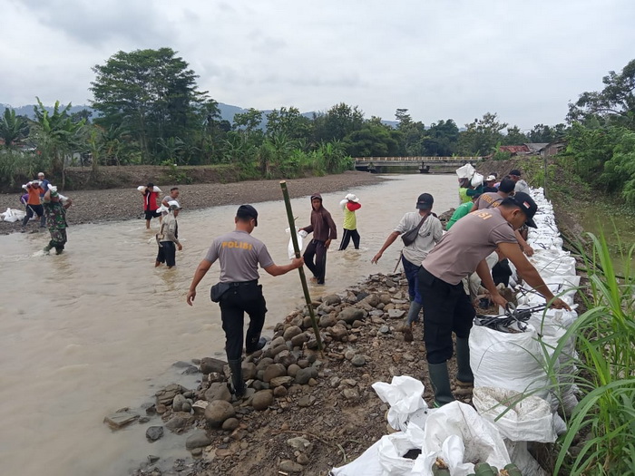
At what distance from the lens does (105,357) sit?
512cm

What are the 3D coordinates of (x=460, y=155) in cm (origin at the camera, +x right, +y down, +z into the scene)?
(2151, -1243, 6462)

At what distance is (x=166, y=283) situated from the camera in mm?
8188

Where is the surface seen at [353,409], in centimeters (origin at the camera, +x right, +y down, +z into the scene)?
(29, 139, 348)

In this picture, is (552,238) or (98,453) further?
(552,238)

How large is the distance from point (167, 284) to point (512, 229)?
6779 millimetres

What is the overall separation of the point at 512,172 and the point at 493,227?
7.51m

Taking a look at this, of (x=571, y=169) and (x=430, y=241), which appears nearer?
(x=430, y=241)

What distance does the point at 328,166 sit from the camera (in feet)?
150

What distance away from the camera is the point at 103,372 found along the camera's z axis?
478 cm

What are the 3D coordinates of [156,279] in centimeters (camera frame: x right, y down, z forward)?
(-315, 82, 841)

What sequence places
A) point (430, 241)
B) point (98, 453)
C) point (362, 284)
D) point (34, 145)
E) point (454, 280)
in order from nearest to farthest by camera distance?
point (454, 280) < point (98, 453) < point (430, 241) < point (362, 284) < point (34, 145)

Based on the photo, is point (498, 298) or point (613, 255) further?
point (613, 255)

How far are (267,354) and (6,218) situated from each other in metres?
14.0

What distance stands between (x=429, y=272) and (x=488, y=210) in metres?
0.58

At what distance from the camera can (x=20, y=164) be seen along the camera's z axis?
21078 millimetres

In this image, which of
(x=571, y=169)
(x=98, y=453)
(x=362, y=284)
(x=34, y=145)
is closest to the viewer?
(x=98, y=453)

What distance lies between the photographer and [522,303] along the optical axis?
3545 millimetres

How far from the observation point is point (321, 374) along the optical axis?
4180 mm

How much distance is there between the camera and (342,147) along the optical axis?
52750mm

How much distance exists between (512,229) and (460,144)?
7002 cm

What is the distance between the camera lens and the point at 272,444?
320cm

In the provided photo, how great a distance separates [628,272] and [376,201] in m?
22.1
